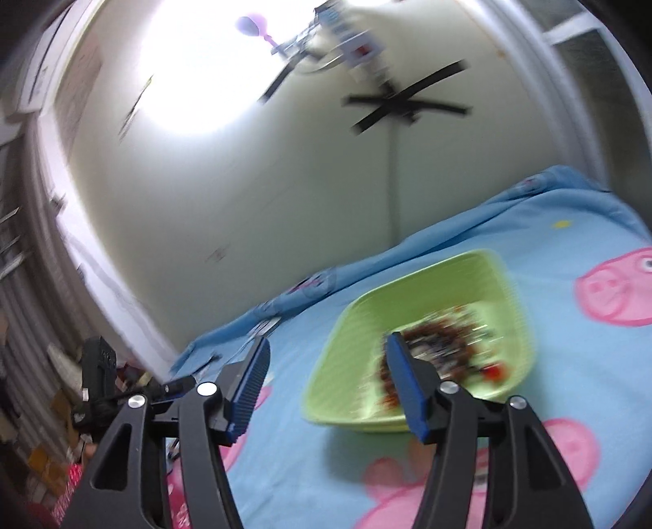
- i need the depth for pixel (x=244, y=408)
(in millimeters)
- It's about 76 mm away.
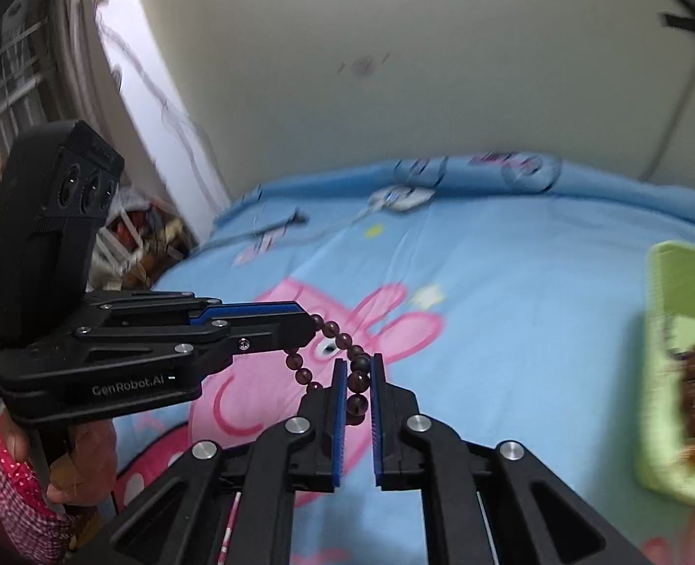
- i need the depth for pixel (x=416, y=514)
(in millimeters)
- It's about 118 mm away.
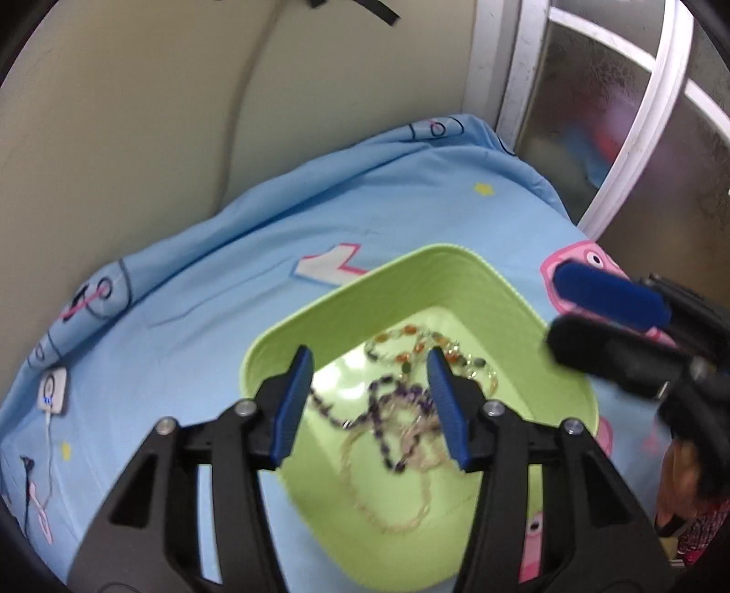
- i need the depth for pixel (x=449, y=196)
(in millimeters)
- It's about 288 mm away.
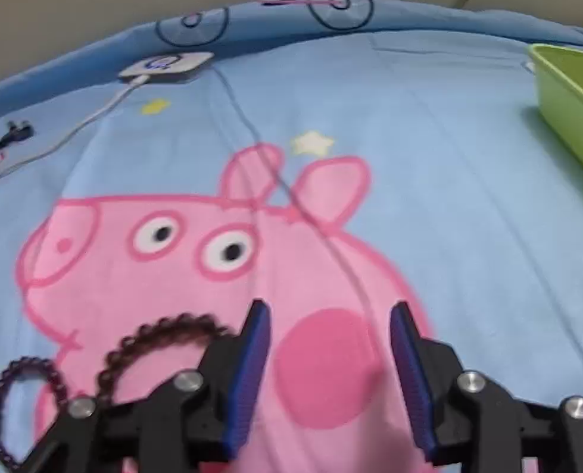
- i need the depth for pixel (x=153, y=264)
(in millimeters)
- It's about 172 mm away.
